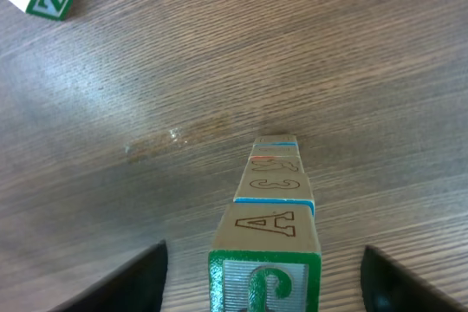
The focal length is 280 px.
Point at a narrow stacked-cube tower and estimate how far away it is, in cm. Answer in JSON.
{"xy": [265, 248], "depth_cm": 7.3}
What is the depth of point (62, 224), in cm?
25.0
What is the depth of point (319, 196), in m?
0.228
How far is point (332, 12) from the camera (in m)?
0.193
